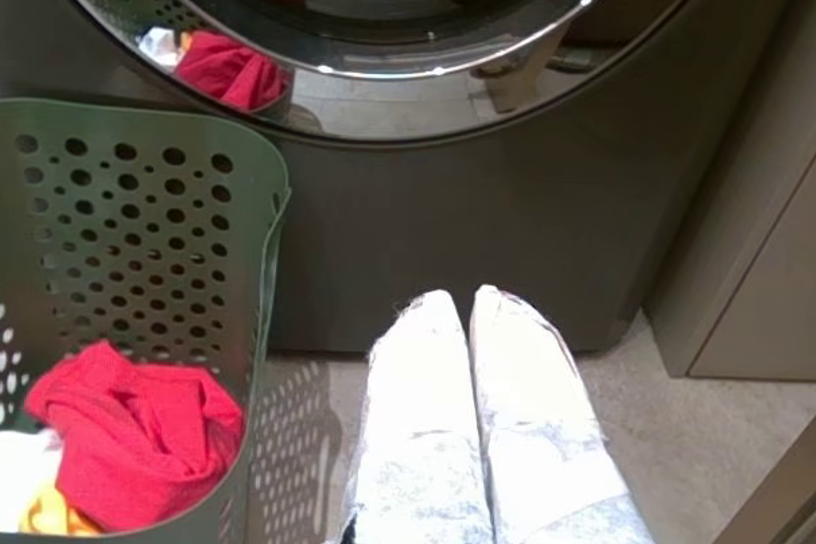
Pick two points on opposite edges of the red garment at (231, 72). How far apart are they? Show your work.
Actual size ≈ 7.4 cm
Opposite edges: (188, 51), (278, 96)
Apparent size = sqrt((278 - 188)^2 + (96 - 51)^2) = 101 px
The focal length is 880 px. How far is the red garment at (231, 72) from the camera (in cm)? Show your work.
Distance from the camera = focal length * actual size / apparent size = 880 * 7.4 / 101 = 64.5 cm
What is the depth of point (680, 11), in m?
0.660
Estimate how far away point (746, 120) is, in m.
0.812
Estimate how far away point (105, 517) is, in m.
0.599
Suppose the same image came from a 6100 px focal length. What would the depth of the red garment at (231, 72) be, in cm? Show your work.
Distance from the camera = focal length * actual size / apparent size = 6100 * 7.4 / 101 = 446.9 cm
